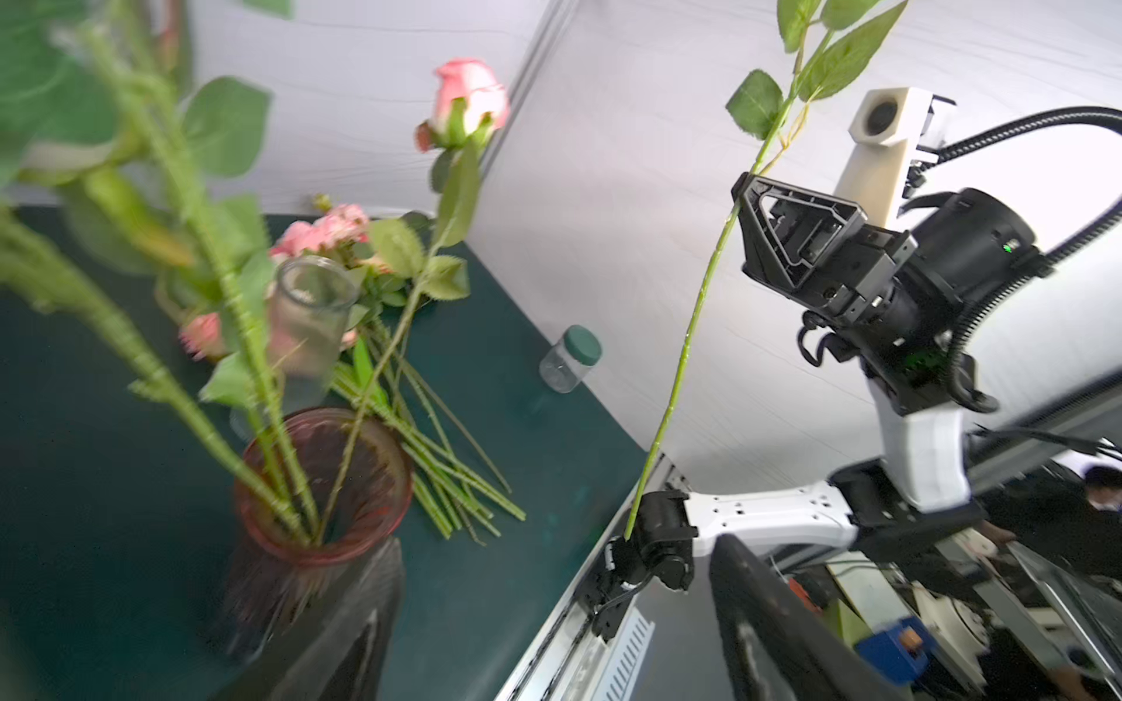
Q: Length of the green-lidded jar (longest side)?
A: I make the green-lidded jar about 12.9 cm.
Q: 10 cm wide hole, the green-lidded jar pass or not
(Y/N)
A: Y
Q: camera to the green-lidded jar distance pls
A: 73.8 cm, roughly.
